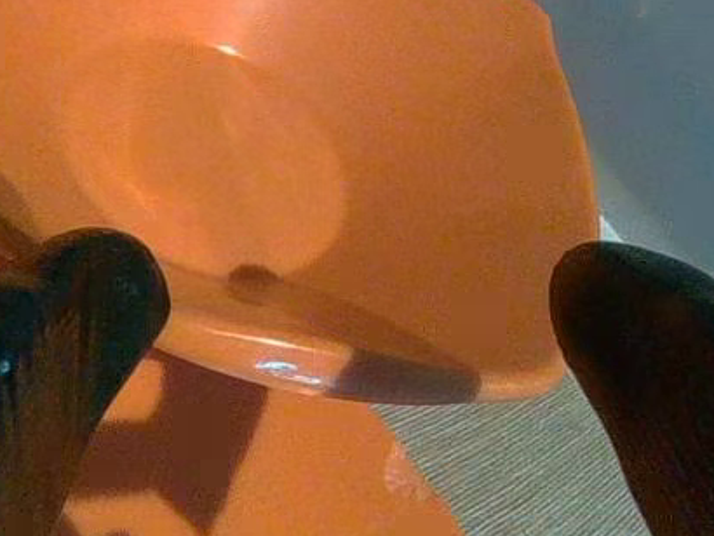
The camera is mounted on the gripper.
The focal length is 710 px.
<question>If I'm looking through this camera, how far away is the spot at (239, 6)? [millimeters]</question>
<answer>227 millimeters.</answer>
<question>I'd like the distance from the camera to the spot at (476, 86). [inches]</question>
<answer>9.1 inches.</answer>
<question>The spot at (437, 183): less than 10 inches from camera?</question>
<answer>Yes.</answer>
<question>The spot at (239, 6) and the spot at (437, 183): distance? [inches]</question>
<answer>3.5 inches.</answer>
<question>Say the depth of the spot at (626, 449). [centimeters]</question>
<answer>9.1 centimeters.</answer>
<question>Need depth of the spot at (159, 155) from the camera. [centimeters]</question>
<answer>19.4 centimeters.</answer>
